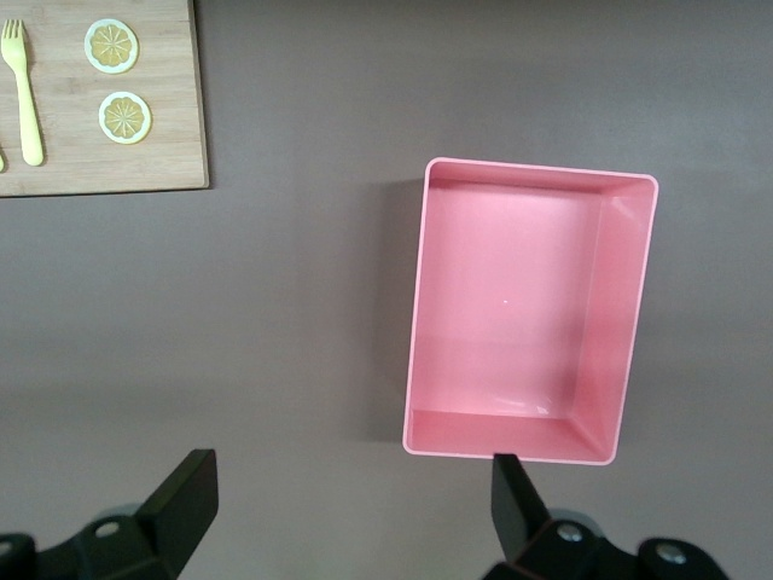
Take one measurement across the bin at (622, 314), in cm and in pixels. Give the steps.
True size ~ 25.5 cm
Edge pixels: (414, 304), (637, 323)
Size in the image = sqrt((637 - 414)**2 + (323 - 304)**2) = 224 px
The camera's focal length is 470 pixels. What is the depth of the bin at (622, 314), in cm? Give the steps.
Depth = focal length * true size / size in the image = 470 * 25.5 / 224 = 53.5 cm
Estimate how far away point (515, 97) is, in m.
0.560
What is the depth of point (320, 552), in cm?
64.9
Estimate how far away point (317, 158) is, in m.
0.569
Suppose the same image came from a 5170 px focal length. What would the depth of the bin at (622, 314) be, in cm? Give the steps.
Depth = focal length * true size / size in the image = 5170 * 25.5 / 224 = 588.5 cm
